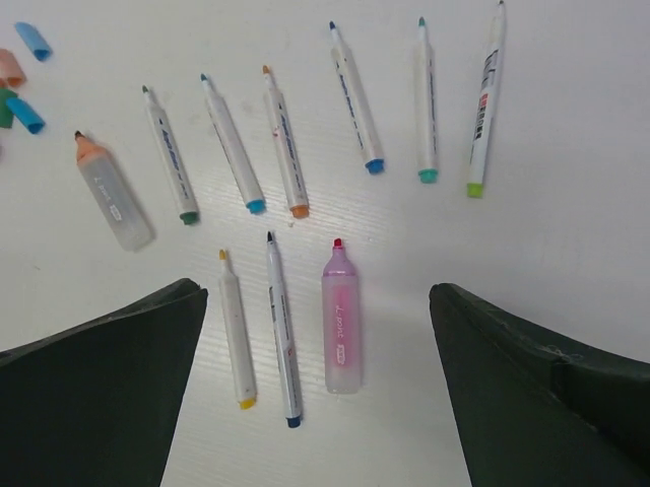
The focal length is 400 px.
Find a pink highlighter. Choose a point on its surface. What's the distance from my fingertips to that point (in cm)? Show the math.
Where the fingertips would meet: at (315, 290), depth ≈ 14.9 cm
Pink highlighter: at (341, 327), depth ≈ 26.7 cm
Forward = object depth − fingertip depth = 26.7 − 14.9 = 11.8 cm
Right of the fingertips ≈ 1.5 cm
Down from the fingertips ≈ 4.0 cm
Total distance = √(forward² + right² + down²) = √(11.8² + 1.5² + 4.0²) = 12.5 cm
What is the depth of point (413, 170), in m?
0.270
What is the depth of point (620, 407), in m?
0.056
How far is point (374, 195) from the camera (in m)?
0.274
